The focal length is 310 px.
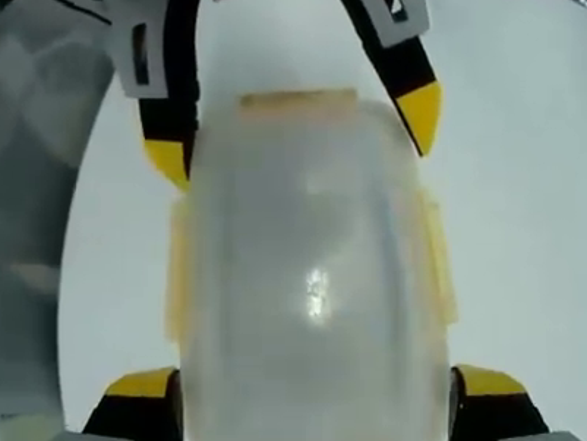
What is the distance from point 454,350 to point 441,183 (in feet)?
0.395

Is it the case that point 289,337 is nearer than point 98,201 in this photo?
Yes

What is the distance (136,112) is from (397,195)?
24.8 centimetres

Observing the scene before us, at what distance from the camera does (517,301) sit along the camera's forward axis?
0.174 metres

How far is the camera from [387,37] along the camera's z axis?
98 mm

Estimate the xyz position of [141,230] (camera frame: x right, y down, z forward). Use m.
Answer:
(-0.115, 0.007, 0.214)

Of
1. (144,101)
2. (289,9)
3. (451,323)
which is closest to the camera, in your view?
(144,101)

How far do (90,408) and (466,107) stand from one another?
15.89 inches

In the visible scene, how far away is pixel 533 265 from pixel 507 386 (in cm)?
16.0

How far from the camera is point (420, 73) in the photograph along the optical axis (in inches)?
4.33

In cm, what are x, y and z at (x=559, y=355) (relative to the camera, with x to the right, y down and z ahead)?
(20.1, 10.3, 15.3)

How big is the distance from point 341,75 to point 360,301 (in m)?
0.201

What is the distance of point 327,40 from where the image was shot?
0.278 meters

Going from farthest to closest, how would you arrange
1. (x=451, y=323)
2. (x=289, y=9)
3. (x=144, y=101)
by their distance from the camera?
(x=289, y=9) → (x=451, y=323) → (x=144, y=101)

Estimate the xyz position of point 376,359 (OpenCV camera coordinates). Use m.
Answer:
(0.041, 0.069, 0.139)

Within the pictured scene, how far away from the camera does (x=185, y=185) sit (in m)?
0.164

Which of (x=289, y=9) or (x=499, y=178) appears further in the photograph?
(x=289, y=9)

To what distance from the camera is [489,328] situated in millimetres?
170

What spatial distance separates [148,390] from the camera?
7.9 centimetres

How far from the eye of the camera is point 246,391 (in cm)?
13.7

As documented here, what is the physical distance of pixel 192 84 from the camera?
0.423 feet

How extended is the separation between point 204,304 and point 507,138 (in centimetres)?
27.5
